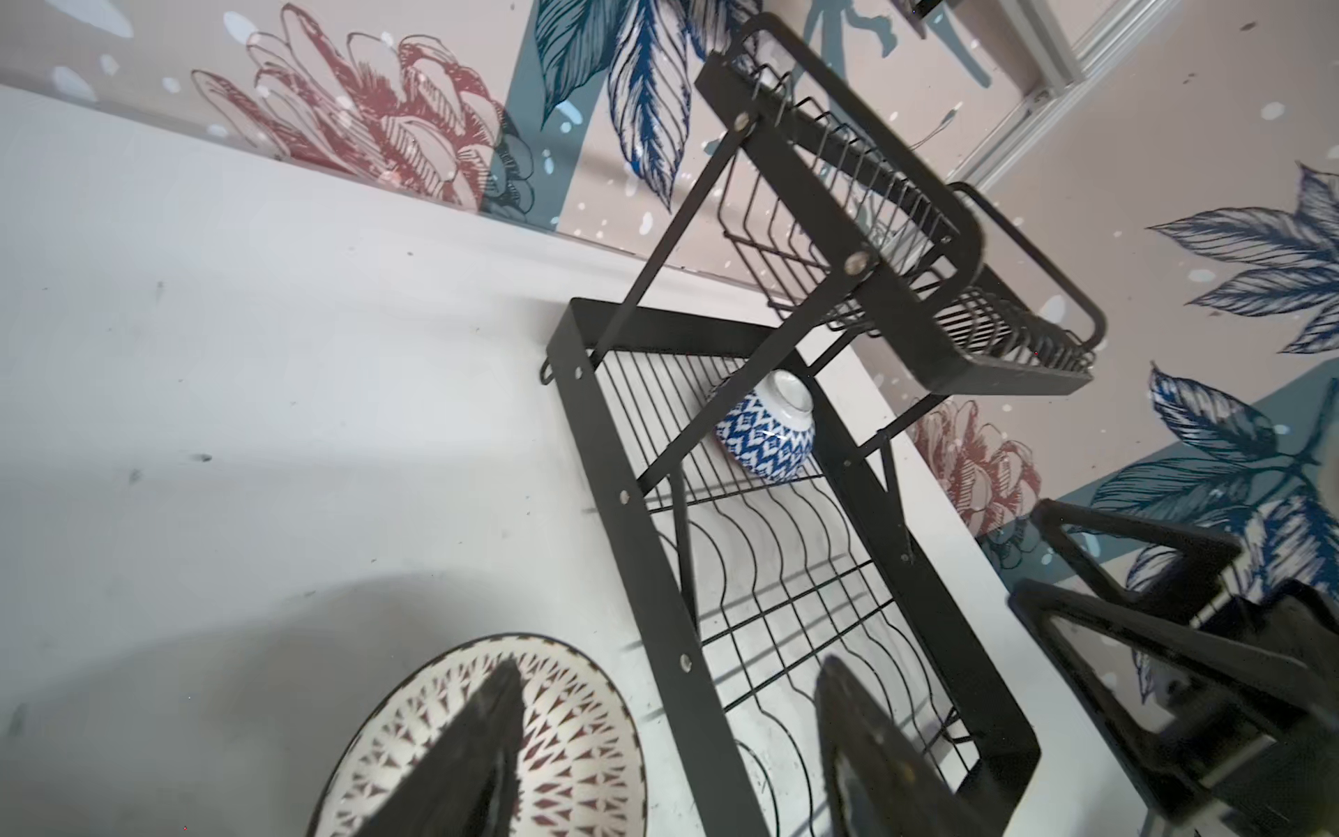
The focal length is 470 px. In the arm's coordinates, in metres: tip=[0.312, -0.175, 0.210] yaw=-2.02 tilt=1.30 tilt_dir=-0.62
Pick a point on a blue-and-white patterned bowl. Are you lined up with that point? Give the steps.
Blue-and-white patterned bowl: pixel (764, 431)
Spot straight below the gripper: (444, 802)
Gap right in the picture ~ 0.181 m
Gap up in the picture ~ 0.249 m
Picture right, in the arm's axes = (cos(yaw), sin(yaw)) = (cos(-2.02), sin(-2.02)) = (-0.434, -0.901)
Picture up, in the arm's axes = (-sin(yaw), cos(yaw)) = (0.901, -0.434)
Move = gap right * picture right + gap up * picture up = 0.181 * (-0.434, -0.901) + 0.249 * (0.901, -0.434) = (0.146, -0.271) m
Goal = tip + move = (0.312, -0.175) + (0.146, -0.271) = (0.458, -0.446) m
Length of the move = sqrt(0.146**2 + (-0.271)**2) = 0.308 m
Lined up (within 0.02 m)? 0.308 >= 0.02, so no
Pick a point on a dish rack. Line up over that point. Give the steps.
Dish rack: pixel (769, 577)
Spot straight below the gripper: (444, 802)
Gap right in the picture ~ 0.200 m
Gap up in the picture ~ 0.144 m
Picture right, in the arm's axes = (cos(yaw), sin(yaw)) = (cos(-2.02), sin(-2.02)) = (-0.434, -0.901)
Picture up, in the arm's axes = (-sin(yaw), cos(yaw)) = (0.901, -0.434)
Move = gap right * picture right + gap up * picture up = 0.200 * (-0.434, -0.901) + 0.144 * (0.901, -0.434) = (0.043, -0.243) m
Goal = tip + move = (0.312, -0.175) + (0.043, -0.243) = (0.355, -0.418) m
Length of the move = sqrt(0.043**2 + (-0.243)**2) = 0.247 m
Lined up already (within 0.02 m)? 0.247 >= 0.02, so no
